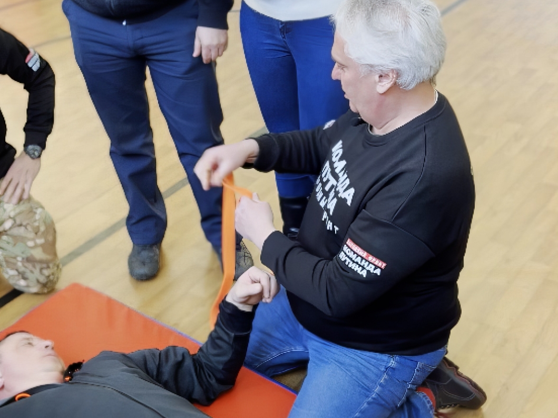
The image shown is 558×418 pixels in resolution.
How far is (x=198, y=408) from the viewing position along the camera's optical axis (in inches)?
85.9

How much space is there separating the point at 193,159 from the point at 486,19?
3292mm

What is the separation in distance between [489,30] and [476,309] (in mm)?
2936

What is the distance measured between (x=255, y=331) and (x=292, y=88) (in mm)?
817

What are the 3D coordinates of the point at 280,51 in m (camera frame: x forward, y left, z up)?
(2.61, 0.00, 0.50)

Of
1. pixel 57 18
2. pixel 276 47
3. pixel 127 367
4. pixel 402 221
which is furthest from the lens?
pixel 57 18

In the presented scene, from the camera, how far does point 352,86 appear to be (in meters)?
1.81

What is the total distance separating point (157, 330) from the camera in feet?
8.41

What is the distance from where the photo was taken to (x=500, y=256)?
123 inches

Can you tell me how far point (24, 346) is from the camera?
7.14ft

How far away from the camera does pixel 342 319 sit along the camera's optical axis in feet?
6.65

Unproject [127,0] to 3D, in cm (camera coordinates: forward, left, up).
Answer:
(256, 48, 66)

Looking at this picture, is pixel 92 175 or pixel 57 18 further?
pixel 57 18

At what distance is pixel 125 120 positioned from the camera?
285 centimetres

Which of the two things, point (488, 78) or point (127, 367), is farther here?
point (488, 78)

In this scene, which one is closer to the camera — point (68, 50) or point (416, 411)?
point (416, 411)

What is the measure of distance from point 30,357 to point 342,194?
0.93 metres

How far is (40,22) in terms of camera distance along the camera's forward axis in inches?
219

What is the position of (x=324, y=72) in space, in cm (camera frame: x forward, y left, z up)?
(251, -14, 41)

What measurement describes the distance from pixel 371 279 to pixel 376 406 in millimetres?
413

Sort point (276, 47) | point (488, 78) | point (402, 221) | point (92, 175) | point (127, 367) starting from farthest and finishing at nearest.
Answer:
point (488, 78)
point (92, 175)
point (276, 47)
point (127, 367)
point (402, 221)

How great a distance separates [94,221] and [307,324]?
1.54m

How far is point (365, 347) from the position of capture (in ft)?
6.71
